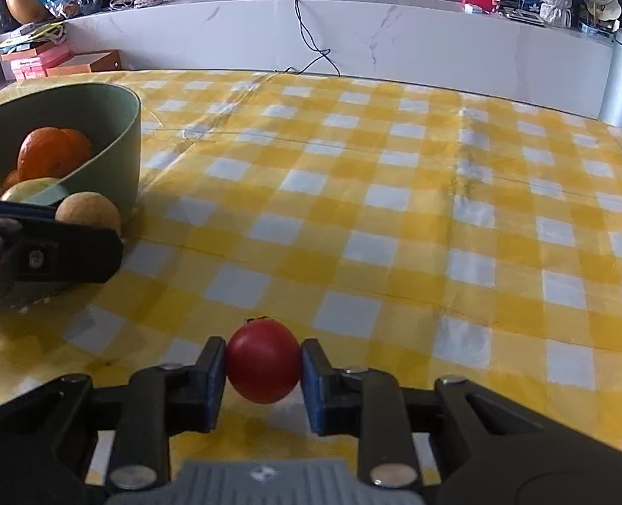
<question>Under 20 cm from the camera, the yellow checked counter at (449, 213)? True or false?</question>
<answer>false</answer>
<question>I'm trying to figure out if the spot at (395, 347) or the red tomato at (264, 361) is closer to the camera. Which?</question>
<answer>The nearer one is the red tomato at (264, 361).</answer>
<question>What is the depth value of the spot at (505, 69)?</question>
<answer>Approximately 141.4 cm.</answer>
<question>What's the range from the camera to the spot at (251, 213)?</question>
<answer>It's 29.5 cm away.</answer>
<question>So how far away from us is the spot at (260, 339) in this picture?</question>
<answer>It's about 13.5 cm away.</answer>
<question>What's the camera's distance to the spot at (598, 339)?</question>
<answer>Somewhere near 20.7 cm.</answer>
